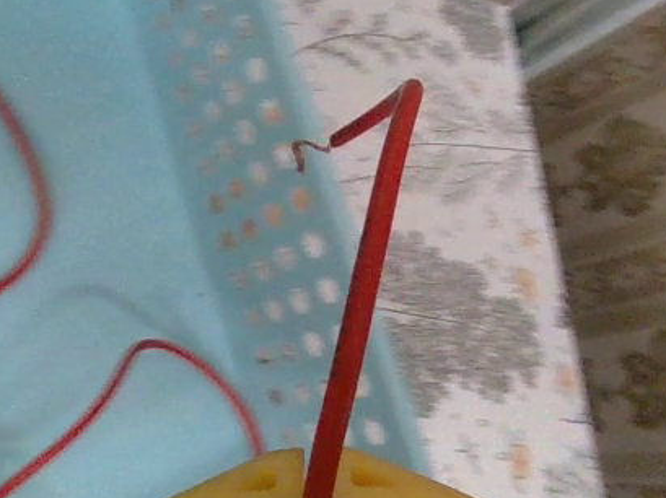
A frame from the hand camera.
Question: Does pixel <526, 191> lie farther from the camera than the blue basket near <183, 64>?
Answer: Yes

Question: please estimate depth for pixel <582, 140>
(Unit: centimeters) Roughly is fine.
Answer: 45

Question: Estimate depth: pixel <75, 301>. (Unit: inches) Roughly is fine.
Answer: 9

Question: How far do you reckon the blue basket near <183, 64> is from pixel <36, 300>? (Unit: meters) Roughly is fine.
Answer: 0.10

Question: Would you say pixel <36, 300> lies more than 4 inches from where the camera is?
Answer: Yes

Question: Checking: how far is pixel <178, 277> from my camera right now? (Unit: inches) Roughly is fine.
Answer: 10

